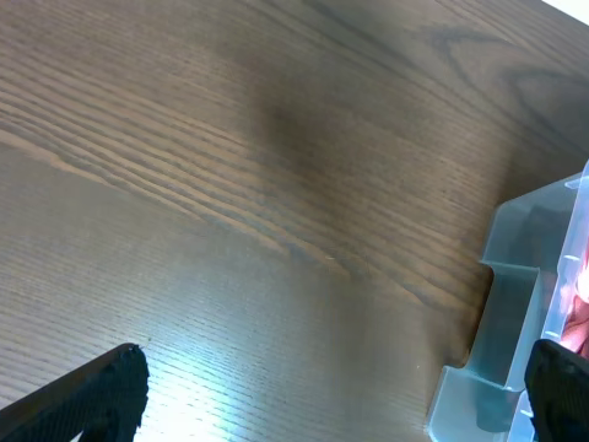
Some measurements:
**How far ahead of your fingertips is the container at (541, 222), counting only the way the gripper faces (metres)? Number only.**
0.219

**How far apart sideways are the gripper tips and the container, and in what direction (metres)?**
0.175 to the right

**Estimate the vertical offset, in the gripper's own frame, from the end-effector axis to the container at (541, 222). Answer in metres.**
0.070 down

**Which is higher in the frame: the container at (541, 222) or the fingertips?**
the container at (541, 222)

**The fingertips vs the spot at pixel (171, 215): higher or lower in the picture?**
lower

